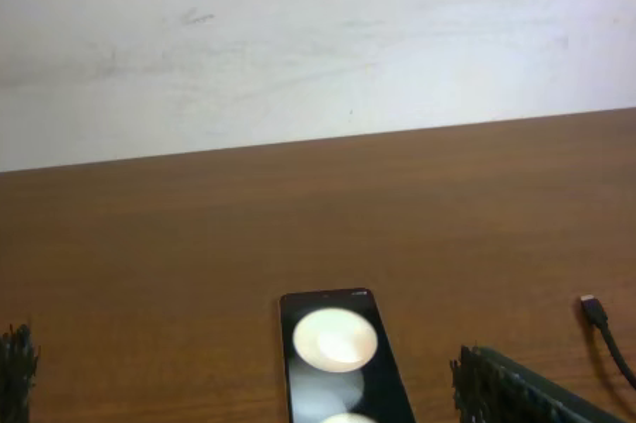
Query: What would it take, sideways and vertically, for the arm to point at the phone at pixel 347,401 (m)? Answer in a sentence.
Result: Getting the TCP in line with the phone at pixel 347,401 takes 0.057 m to the right and 0.152 m down.
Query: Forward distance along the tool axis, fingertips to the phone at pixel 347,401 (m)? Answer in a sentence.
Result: Ignoring sideways offset, the phone at pixel 347,401 is ahead of the fingertips along the gripper's pointing direction by 0.123 m.
